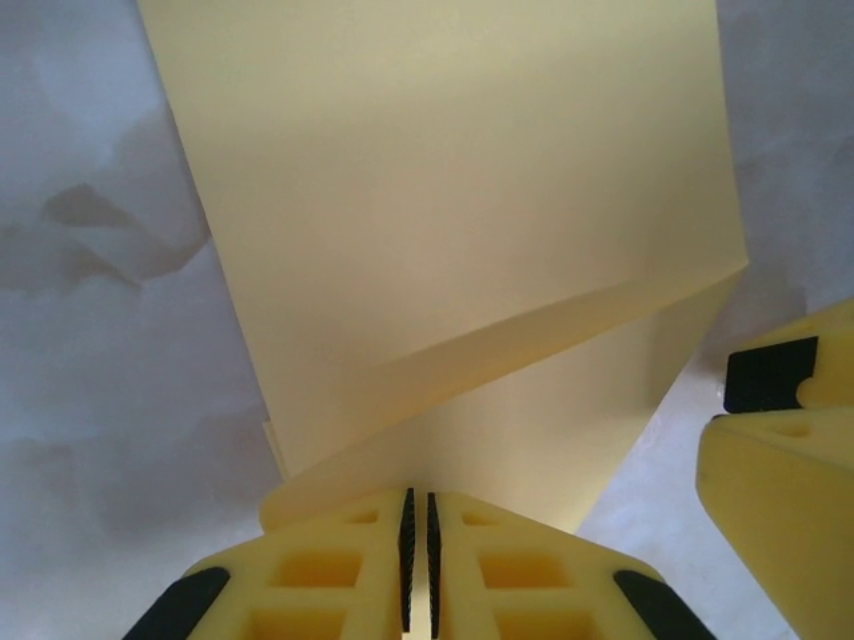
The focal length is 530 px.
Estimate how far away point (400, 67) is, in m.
0.094
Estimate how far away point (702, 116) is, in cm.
11.1
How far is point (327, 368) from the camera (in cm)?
10.1
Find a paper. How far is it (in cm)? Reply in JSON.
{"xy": [429, 176], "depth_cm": 9.8}
